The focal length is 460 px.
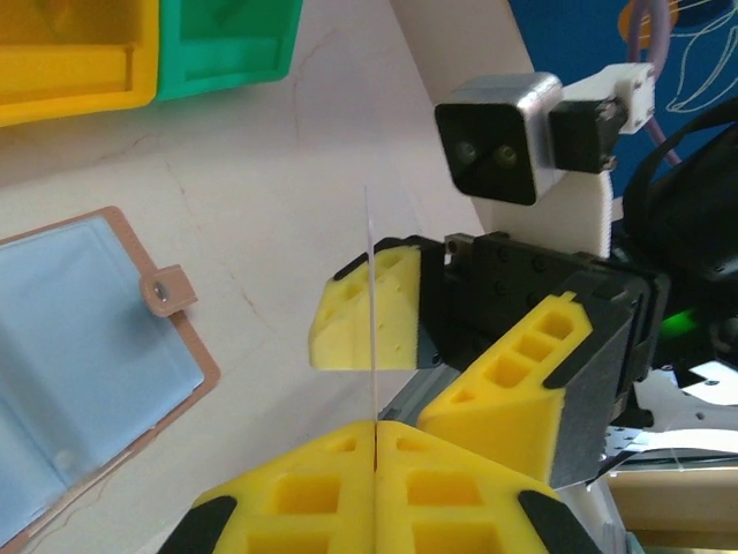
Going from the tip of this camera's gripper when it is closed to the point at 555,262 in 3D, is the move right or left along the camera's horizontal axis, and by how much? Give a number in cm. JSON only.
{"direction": "right", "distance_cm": 6.8}

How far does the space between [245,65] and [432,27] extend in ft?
1.54

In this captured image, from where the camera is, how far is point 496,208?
0.20 metres

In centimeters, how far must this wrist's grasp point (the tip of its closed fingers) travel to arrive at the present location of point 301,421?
20.3

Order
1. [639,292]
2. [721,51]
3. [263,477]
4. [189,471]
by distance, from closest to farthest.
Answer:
1. [263,477]
2. [639,292]
3. [189,471]
4. [721,51]

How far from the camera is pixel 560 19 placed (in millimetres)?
581

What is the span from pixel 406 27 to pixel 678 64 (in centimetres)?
35.6

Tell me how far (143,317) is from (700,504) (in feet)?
3.40

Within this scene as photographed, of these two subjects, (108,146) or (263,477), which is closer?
(263,477)

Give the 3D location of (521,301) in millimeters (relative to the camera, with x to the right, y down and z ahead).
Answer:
(61, 10, 183)

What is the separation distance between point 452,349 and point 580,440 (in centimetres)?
9.0

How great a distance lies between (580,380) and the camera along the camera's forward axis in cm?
12.2

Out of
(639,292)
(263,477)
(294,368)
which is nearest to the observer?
(263,477)

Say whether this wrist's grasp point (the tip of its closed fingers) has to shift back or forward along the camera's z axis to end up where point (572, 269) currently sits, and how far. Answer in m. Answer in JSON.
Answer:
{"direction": "forward", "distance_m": 0.071}

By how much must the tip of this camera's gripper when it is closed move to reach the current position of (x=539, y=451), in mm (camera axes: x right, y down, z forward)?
(44, 12, 27)

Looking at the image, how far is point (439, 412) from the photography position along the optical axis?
12.3 cm

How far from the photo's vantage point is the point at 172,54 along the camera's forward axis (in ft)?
0.73

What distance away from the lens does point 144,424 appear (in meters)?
0.20

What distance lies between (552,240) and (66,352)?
0.680 ft

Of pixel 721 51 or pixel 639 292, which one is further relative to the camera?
pixel 721 51

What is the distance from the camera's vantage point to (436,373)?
42.7 cm

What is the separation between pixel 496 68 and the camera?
633 millimetres

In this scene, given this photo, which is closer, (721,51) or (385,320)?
(385,320)

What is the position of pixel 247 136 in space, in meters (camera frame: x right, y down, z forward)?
(-0.086, -0.098, 0.319)

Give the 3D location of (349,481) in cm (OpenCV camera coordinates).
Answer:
(-0.3, 3.1, 6.8)

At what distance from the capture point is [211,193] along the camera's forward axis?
0.28m

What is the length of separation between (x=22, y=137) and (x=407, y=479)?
23.1 centimetres
